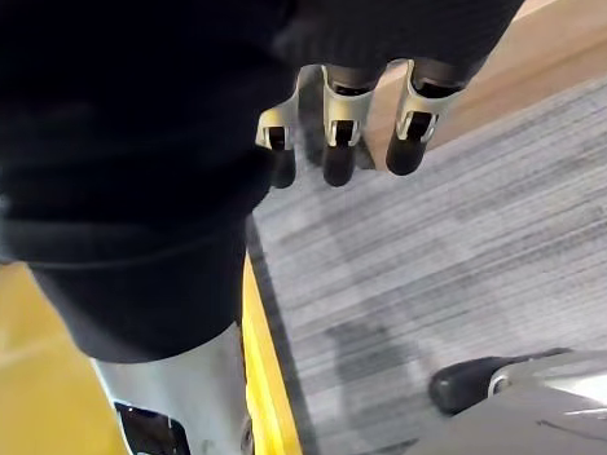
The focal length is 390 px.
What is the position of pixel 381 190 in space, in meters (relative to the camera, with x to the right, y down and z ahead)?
(0.130, -0.062, 0.679)

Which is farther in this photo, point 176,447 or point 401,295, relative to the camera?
point 401,295

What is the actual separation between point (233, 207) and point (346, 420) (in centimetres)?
60.3

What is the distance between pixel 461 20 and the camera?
65 millimetres

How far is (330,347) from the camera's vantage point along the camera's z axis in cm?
62.2

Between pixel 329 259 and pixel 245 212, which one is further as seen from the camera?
pixel 329 259

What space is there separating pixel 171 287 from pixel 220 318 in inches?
0.52

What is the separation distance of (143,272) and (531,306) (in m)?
0.605

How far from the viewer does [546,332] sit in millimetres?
532

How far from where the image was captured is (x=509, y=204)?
0.602 meters

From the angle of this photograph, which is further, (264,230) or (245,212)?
(264,230)

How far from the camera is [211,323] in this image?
0.068m

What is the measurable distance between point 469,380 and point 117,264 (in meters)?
0.587

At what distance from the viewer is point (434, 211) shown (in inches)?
25.05

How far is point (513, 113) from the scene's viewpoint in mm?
645

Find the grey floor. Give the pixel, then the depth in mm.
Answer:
(526,241), 578 mm

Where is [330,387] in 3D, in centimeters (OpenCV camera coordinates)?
(4.3, 25.2, 60.2)

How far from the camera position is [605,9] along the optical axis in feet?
1.686
